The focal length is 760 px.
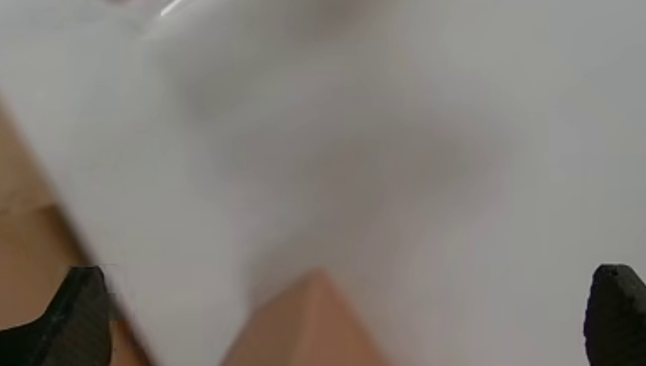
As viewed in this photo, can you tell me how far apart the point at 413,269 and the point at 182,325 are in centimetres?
12.6

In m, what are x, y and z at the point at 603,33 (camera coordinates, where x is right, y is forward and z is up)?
(0.139, 0.388, 0.073)

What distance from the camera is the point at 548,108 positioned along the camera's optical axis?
39.0 cm

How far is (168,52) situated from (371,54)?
103 mm

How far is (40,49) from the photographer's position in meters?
0.383

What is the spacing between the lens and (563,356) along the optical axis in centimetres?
40.3

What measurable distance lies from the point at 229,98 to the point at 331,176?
0.215ft

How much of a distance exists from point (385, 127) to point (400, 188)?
1.26 inches

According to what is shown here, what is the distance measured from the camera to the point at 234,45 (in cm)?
38.7

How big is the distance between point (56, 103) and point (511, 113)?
0.232 meters

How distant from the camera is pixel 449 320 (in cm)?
39.9

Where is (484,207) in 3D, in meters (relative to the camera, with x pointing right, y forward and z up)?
(0.082, 0.394, -0.013)

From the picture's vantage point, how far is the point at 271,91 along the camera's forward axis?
1.272 feet

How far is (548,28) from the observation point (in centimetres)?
38.7

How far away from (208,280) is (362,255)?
0.082 meters

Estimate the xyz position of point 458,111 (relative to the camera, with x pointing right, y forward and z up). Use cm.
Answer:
(6.7, 39.0, 3.5)

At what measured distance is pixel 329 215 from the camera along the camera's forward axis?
0.393 metres

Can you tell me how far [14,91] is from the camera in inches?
15.09
